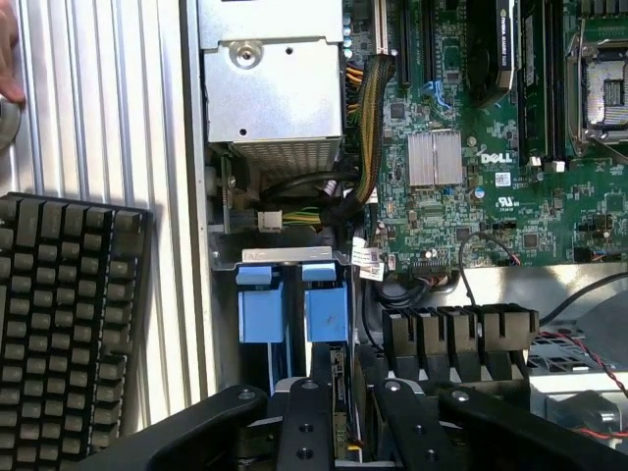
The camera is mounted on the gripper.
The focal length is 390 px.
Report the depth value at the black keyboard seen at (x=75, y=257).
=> Its depth is about 31.7 centimetres.
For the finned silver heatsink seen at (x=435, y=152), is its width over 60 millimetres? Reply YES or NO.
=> NO.
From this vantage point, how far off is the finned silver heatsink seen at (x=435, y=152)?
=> 31.8 centimetres, roughly.
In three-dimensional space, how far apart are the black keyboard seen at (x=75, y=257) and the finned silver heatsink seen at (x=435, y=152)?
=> That's roughly 31.0 centimetres.
